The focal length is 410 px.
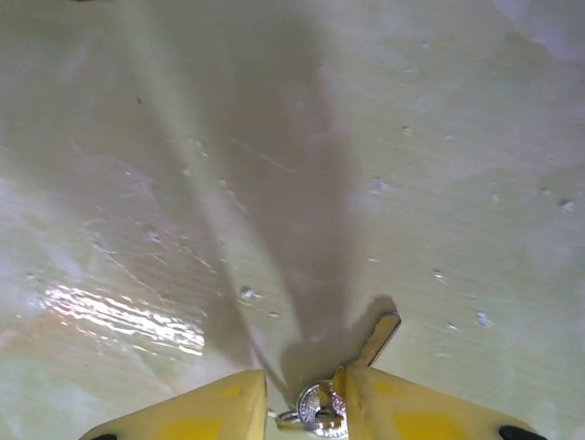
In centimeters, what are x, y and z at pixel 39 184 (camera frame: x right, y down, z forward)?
(-6.1, -0.8, 9.8)

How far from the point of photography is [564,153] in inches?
3.51

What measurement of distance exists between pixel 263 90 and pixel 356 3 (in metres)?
0.028

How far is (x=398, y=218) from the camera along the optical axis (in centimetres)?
9.3

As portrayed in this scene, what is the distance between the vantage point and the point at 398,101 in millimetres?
91

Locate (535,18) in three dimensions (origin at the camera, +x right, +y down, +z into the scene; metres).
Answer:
(0.053, -0.044, 0.088)

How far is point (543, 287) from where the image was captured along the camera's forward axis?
92mm

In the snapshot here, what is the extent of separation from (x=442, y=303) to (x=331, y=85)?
0.056m

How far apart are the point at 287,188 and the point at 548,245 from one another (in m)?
0.061

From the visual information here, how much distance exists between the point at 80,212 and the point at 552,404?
0.121 metres

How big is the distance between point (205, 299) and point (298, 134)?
0.145ft

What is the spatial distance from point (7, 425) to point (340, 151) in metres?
0.108

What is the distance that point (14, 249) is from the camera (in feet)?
0.326

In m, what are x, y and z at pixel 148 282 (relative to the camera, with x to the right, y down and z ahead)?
(-0.035, 0.015, 0.098)

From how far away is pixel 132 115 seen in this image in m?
0.095

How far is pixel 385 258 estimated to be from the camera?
9.4 cm

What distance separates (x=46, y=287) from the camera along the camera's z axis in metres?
0.099

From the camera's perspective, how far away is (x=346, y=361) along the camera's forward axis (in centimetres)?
9.6
